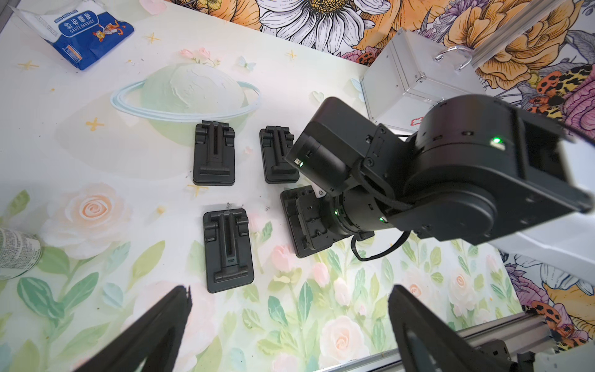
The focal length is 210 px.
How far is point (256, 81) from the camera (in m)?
0.489
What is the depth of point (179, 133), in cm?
38.2
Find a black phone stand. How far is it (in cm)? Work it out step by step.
Pixel: (228, 252)
Endpoints: (205, 252), (250, 248)
Span in the image = √((250 - 205)² + (252 - 248)²) = 45 px
True span ≈ 6.8 cm
Depth = focal length · true span / span in the image = 210 · 6.8 / 45 = 31.7 cm
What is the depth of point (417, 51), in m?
0.476
